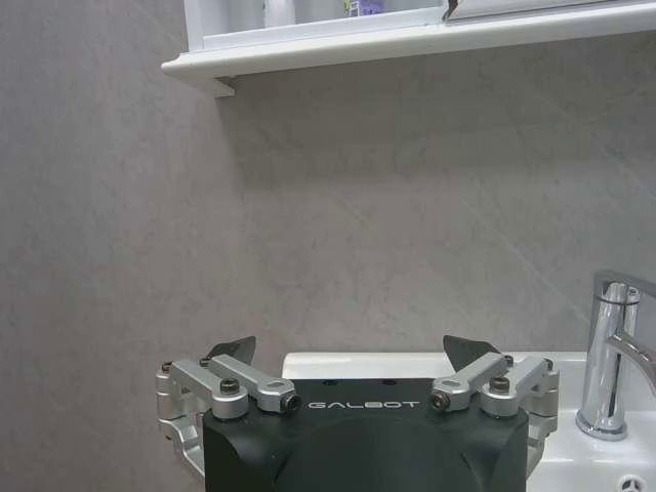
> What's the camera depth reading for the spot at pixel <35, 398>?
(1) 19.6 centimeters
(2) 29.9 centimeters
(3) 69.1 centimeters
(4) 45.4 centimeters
3
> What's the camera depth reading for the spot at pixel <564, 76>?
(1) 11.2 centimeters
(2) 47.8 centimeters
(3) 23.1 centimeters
2
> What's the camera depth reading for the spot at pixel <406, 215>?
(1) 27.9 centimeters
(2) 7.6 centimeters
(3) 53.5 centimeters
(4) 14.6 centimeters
3
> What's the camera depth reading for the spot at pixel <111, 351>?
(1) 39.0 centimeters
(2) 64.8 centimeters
2
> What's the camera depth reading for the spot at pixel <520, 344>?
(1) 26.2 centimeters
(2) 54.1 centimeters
2
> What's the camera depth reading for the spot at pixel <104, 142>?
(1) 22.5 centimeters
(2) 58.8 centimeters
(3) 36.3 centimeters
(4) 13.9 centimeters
2
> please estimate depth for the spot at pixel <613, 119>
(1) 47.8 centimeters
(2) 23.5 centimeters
1
